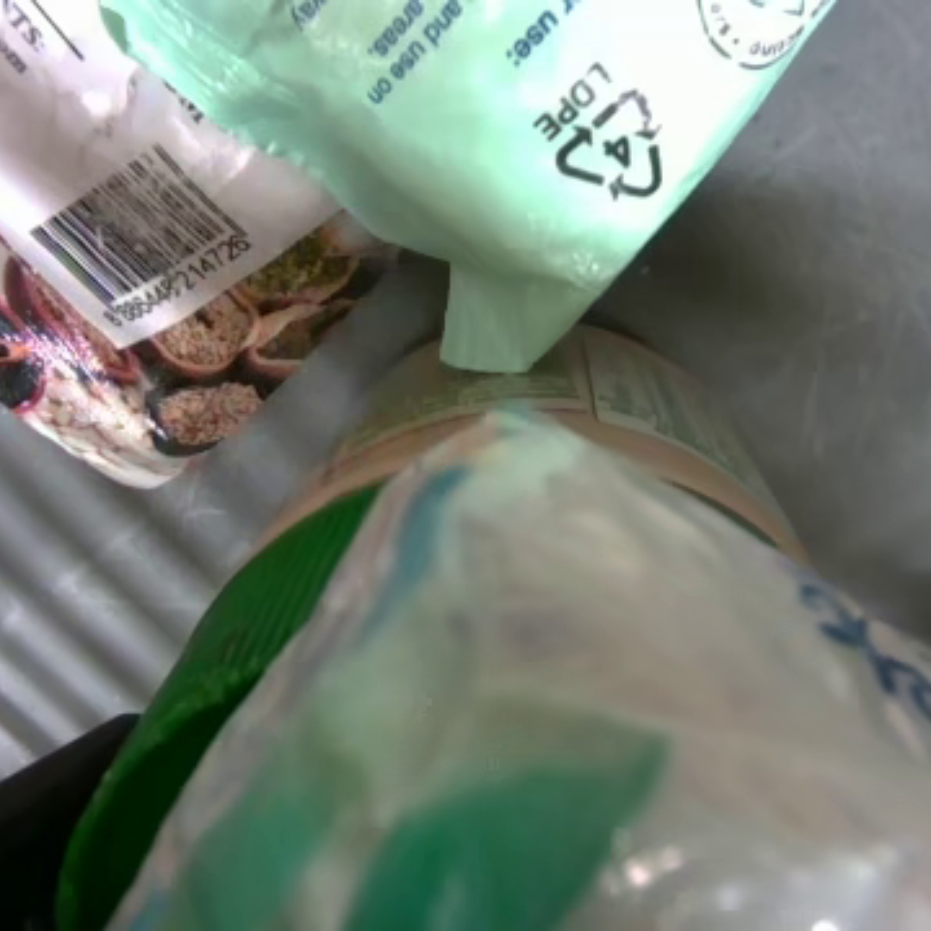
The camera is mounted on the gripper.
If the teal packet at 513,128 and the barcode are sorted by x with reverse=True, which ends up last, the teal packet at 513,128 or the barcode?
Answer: The barcode
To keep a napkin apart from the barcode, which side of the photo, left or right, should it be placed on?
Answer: Right
